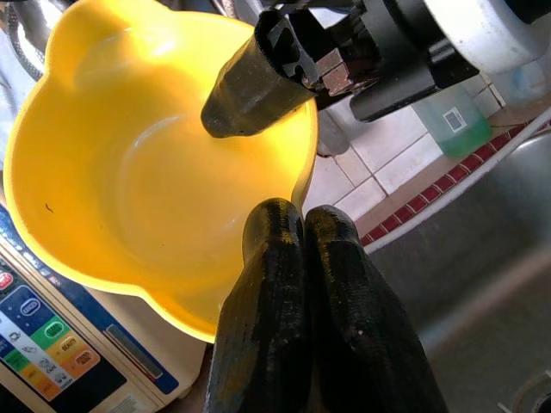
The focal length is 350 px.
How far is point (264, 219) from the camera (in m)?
0.090
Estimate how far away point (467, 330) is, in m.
0.403
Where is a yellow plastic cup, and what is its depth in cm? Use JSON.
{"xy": [131, 201], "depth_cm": 16.5}
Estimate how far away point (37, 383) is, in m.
0.329
